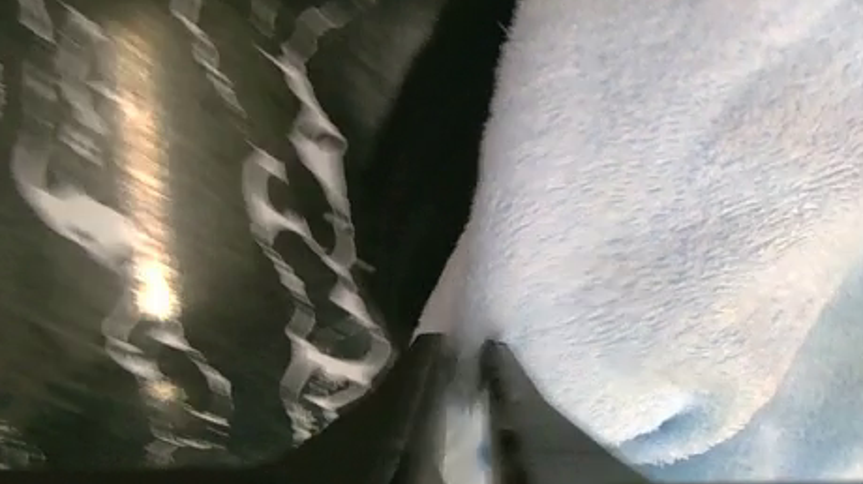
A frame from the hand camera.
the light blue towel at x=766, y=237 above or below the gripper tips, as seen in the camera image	Above.
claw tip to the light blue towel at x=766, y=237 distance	82 mm.
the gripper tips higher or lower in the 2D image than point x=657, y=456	Higher.
